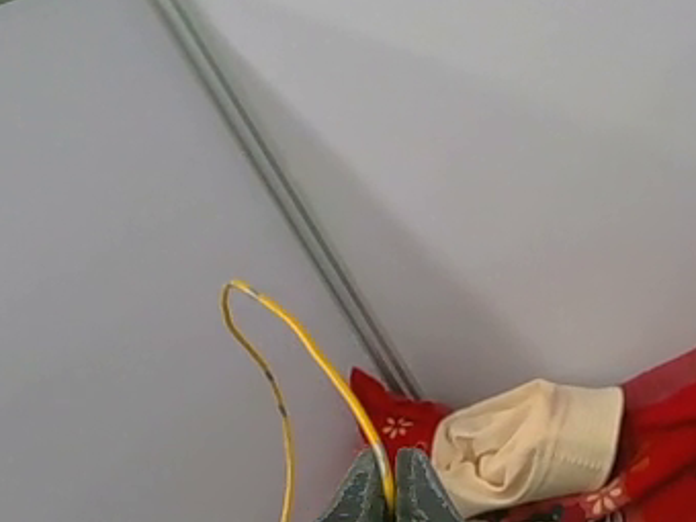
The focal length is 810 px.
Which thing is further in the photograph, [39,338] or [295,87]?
[295,87]

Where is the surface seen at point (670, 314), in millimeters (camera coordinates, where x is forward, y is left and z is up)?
(824, -341, -55)

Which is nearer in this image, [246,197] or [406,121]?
[406,121]

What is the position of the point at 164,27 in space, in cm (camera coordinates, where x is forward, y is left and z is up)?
(105.0, 22.4, 28.5)

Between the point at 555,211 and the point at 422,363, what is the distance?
1.173ft

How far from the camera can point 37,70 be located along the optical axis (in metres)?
0.94

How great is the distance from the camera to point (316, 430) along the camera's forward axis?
3.539 ft

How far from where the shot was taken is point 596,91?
2.494ft

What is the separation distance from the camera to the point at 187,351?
3.220 ft

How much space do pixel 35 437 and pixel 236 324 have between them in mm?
279

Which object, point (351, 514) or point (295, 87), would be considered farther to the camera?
point (295, 87)

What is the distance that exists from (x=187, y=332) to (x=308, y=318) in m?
0.18

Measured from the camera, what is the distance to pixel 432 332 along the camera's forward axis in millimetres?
1082

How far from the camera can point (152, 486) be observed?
36.26 inches

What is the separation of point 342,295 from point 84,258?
0.35 metres

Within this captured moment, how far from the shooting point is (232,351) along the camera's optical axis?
101.9cm

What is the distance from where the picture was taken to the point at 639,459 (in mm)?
756
